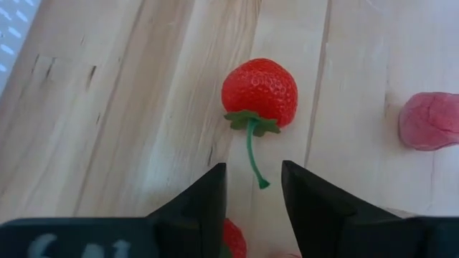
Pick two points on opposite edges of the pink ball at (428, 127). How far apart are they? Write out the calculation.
Actual size ~ 3.2 cm
Endpoints: (428, 92), (428, 150)
Size in pixels = 150 - 92 = 58 px
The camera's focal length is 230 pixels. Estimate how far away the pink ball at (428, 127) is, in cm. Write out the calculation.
Depth = focal length * actual size / size in pixels = 230 * 3.2 / 58 = 12.7 cm
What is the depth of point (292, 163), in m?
0.102
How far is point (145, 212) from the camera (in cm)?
12.7
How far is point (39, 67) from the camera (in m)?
0.143
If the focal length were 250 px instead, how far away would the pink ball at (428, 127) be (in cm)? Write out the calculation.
Depth = focal length * actual size / size in pixels = 250 * 3.2 / 58 = 13.8 cm
